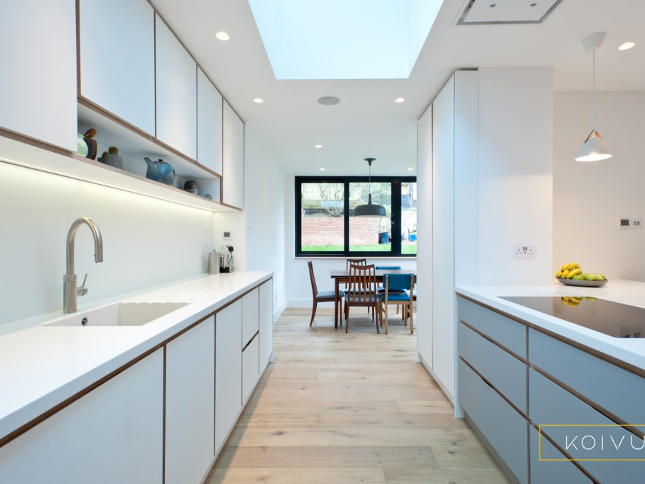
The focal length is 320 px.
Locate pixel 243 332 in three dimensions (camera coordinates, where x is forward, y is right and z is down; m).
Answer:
(2.24, -0.54, 0.62)

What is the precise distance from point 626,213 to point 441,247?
1579 mm

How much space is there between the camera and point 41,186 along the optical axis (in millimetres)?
1406

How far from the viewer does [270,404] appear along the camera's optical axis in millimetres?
2484

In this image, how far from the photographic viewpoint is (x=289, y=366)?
3.23m

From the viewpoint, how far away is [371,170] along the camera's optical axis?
578 cm

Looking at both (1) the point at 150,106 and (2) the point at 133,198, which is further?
(2) the point at 133,198

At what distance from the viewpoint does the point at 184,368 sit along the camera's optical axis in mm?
1335

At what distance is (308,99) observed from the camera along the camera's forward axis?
2.84m

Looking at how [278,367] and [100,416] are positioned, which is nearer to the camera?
[100,416]

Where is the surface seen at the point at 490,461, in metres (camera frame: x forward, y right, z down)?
(1.79, 0.94, 1.23)

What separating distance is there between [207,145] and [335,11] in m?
1.49

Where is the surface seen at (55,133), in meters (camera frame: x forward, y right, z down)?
(1.06, -0.85, -0.35)

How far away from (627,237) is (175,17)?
3.62m

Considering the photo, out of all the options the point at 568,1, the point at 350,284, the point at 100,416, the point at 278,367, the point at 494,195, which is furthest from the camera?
the point at 350,284

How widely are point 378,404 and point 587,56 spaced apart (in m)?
2.84

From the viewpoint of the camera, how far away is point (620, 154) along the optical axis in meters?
2.61

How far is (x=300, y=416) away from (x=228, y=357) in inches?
31.7

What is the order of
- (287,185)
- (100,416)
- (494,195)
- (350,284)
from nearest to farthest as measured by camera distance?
(100,416)
(494,195)
(350,284)
(287,185)

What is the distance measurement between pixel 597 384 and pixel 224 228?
3095 mm

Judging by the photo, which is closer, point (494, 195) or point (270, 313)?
point (494, 195)

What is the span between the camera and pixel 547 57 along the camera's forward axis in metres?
2.13

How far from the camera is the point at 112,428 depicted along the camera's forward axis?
0.91 meters
